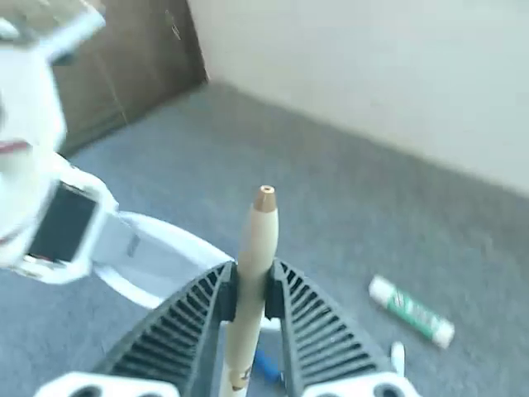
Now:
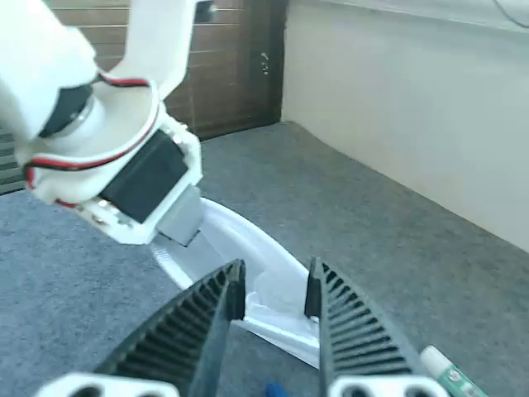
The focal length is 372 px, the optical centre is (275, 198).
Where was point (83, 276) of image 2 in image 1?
[55, 291]
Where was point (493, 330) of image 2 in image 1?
[428, 249]
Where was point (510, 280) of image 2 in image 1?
[440, 201]
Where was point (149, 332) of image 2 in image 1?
on the gripper
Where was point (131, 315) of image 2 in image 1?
[110, 315]
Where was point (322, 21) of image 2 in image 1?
out of view
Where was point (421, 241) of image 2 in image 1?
[360, 181]
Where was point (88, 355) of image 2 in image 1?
[80, 361]
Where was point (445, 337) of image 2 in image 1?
[388, 266]
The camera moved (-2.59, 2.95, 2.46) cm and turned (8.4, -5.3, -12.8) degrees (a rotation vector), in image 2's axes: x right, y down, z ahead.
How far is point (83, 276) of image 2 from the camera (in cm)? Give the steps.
In image 1: (55, 291)
Lens distortion: small
Corrected for the turn = (55, 291) rotated by (-8.4, 5.3, 12.8) degrees = (71, 297)
Shift in y = 297 - 276 = 21 px
Pixels from centre = 297 - 198 = 99 px
Depth = (focal length · move down - pixels from centre · move ahead) / shift = (372 · 2.95 - 99 · 2.46) / 21 = (1097.4 - 243.54) / 21 = 853.86 / 21 = 40.7 cm
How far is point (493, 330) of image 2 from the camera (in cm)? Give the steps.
In image 1: (428, 249)
Lens distortion: small
Corrected for the turn = (428, 249) rotated by (-8.4, 5.3, 12.8) degrees = (454, 349)
Shift in x = 454 - 493 = -39 px
Pixels from centre = 454 - 275 = 179 px
Depth = (focal length · move right - pixels from centre · move ahead) / shift = (372 · (-2.59) - 179 · 2.46) / (-39) = (-963.48 - 440.34) / (-39) = -1403.82 / (-39) = 36.0 cm
